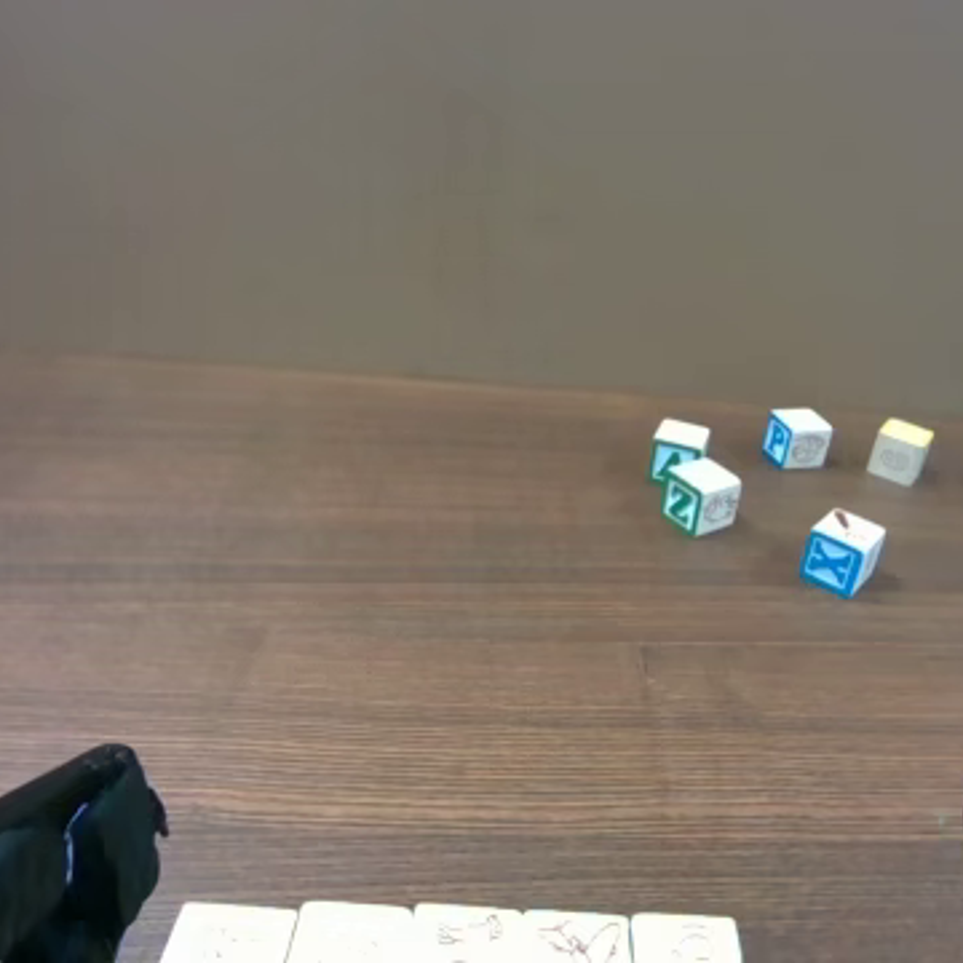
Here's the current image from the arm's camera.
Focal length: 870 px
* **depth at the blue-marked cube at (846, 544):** 430 millimeters
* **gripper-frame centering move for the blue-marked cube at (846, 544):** 134 millimeters right, 144 millimeters down
